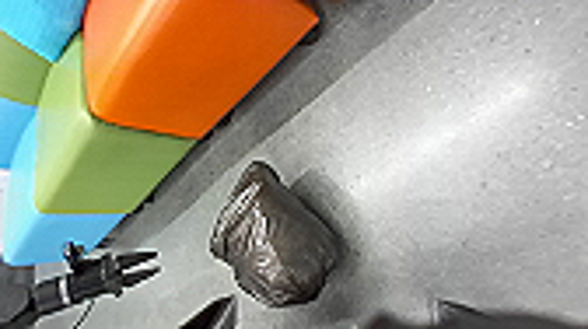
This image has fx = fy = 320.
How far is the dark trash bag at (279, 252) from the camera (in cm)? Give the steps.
Physical size ≈ 27.3 cm
Edges: (232, 202), (316, 291)
Size in pixels = sqrt((316 - 232)^2 + (291 - 202)^2) = 122 px
Depth = focal length * physical size / size in pixels = 320 * 27.3 / 122 = 71.6 cm
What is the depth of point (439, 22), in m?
0.709
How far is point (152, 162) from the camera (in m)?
1.115
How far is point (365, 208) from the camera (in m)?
0.769
